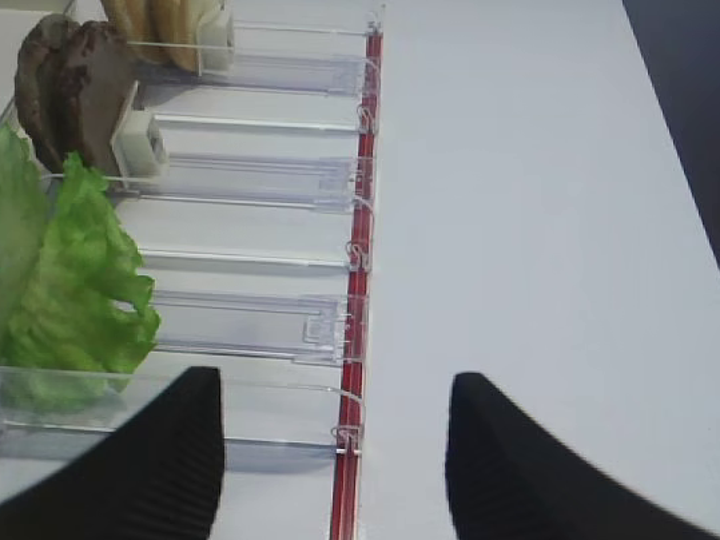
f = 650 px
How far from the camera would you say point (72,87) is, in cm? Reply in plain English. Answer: The depth is 31.9 centimetres.
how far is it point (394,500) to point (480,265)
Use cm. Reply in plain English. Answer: ~14.2 centimetres
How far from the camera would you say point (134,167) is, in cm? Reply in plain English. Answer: It's about 37.7 centimetres away.
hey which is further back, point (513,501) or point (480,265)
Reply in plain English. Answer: Point (480,265) is further.
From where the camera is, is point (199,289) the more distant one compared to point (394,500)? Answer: Yes.
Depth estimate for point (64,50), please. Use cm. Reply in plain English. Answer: Point (64,50) sits about 32.7 centimetres away.
